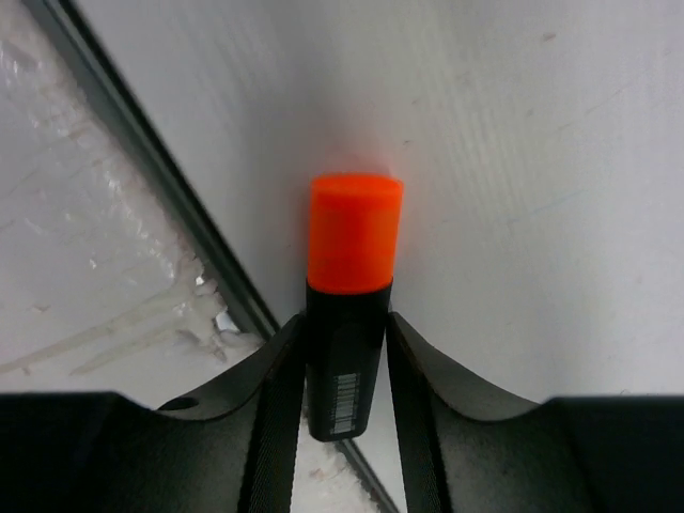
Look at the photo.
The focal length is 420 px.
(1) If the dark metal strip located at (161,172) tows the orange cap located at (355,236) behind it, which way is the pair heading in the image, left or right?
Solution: Left
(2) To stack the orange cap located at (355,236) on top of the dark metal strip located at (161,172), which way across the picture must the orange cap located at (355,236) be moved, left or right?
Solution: Left
